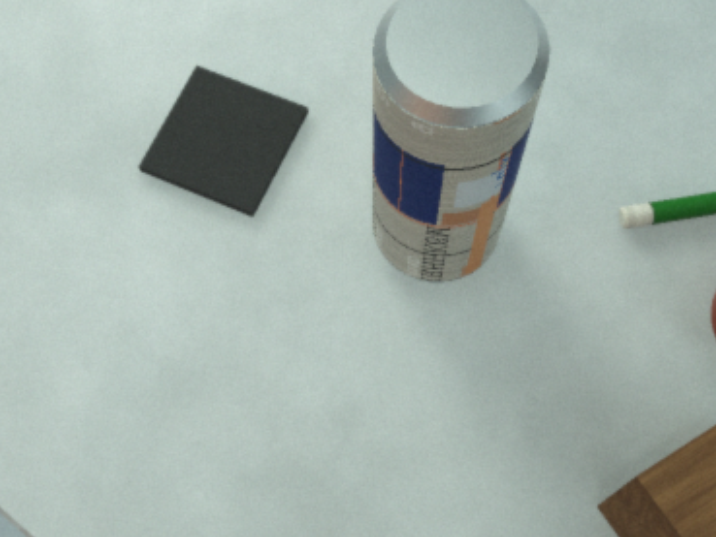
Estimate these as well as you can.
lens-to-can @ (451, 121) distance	306 mm
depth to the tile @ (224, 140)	449 mm
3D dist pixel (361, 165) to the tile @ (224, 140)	61 mm
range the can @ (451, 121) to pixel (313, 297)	140 mm
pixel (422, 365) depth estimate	414 mm
